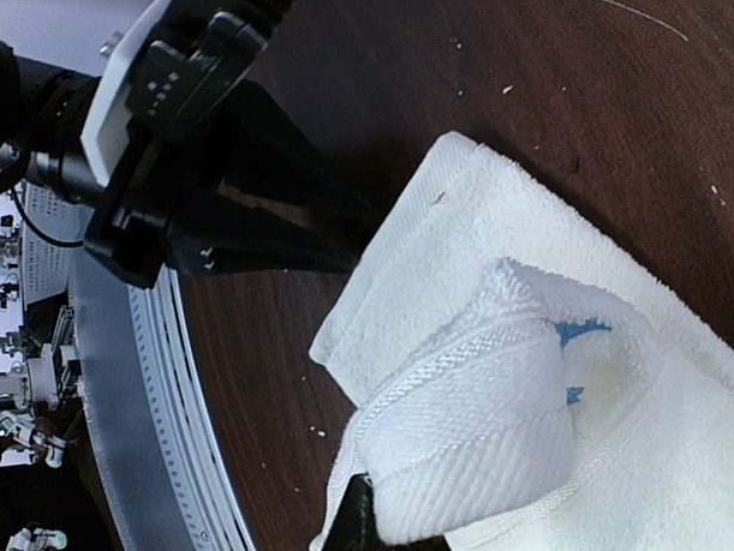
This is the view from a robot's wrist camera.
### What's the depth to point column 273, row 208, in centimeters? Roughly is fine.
I'd say 24 cm.

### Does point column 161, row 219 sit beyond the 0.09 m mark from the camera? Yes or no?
Yes.

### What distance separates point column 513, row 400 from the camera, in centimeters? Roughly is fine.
It's about 7 cm away.

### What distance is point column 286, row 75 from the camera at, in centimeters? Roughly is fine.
Maybe 24 cm.

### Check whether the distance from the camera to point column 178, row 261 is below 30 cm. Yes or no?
Yes.

